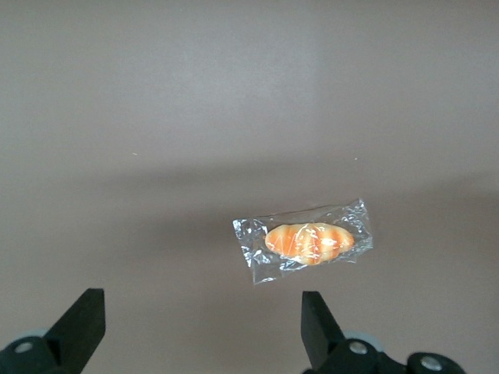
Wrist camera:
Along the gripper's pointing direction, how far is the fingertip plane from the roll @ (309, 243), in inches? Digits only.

12.1

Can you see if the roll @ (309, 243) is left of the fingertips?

nope

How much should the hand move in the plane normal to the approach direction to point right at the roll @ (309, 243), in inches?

right: 5.4, down: 4.1

